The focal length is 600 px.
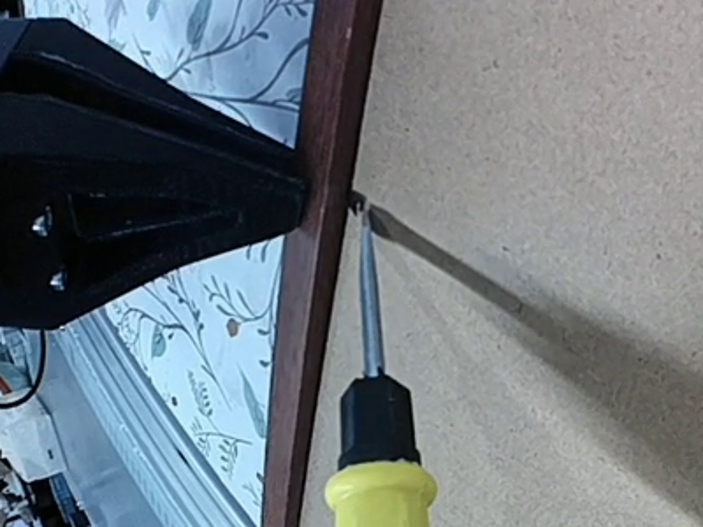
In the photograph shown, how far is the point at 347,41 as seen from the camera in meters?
0.128

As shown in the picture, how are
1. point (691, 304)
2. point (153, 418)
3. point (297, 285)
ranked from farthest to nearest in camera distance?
1. point (153, 418)
2. point (297, 285)
3. point (691, 304)

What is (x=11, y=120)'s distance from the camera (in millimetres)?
110

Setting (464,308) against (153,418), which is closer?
(464,308)

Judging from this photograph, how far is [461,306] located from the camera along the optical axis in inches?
5.03

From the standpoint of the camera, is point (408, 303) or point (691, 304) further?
point (408, 303)

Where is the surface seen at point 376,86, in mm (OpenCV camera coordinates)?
(6, -40, 133)

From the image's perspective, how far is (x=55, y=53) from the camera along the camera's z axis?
126mm

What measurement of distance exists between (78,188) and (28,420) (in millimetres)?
797

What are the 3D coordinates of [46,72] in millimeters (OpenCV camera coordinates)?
(-73, -46, 127)

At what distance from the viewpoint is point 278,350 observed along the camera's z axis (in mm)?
183

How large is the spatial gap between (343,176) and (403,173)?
18 millimetres

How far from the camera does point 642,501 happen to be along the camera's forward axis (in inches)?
3.94

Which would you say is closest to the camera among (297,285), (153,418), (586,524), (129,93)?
(586,524)

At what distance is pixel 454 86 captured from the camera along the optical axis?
11.7 cm

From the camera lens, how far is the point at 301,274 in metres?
0.163

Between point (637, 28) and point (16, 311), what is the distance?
15.3 centimetres

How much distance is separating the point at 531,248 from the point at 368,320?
1.45 inches

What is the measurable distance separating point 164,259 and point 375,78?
0.231 feet

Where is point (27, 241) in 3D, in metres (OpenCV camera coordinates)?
(-0.077, -0.006, 0.128)

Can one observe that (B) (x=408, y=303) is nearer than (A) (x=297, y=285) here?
Yes

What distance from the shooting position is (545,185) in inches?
4.15
